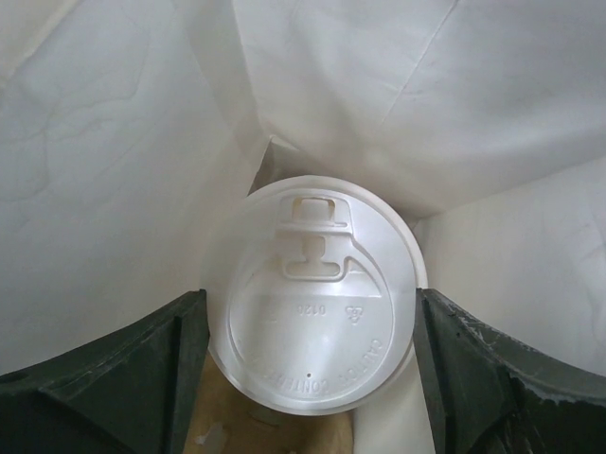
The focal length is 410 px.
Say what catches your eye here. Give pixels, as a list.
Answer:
- brown carrier (211, 417)

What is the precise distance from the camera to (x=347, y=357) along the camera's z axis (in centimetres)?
14.5

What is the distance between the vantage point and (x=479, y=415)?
0.268 feet

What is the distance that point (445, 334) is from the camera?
10.7 centimetres

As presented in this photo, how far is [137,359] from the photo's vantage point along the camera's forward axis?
3.63 inches

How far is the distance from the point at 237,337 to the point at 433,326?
0.220ft

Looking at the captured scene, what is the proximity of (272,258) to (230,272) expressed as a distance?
0.015 meters

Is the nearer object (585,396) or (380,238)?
(585,396)

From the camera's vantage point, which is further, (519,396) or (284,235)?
(284,235)

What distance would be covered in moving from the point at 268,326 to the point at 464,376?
7.2cm

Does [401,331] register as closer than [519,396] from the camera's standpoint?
No

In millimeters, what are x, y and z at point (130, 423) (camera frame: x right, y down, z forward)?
(-37, 42, 89)

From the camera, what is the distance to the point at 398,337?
14.0 cm

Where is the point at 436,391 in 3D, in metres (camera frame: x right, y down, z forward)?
(0.039, 0.048, 0.115)

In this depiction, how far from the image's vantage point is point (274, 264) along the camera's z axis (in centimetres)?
13.9

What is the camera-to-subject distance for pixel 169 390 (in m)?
0.109

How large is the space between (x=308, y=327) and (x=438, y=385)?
0.049 meters

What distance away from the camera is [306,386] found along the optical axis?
148 millimetres
